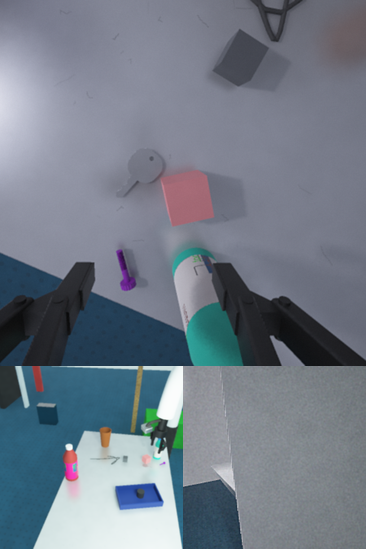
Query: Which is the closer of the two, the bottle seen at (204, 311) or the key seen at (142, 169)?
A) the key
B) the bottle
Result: B
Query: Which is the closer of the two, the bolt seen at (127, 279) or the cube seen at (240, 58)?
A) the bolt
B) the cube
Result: B
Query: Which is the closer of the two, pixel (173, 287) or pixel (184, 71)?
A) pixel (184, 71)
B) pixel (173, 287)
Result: A
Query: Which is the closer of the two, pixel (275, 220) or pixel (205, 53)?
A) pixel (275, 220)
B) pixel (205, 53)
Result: B
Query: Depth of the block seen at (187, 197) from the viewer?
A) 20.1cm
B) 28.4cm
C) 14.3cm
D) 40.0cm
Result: A
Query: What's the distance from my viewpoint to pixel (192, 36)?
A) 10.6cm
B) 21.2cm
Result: B
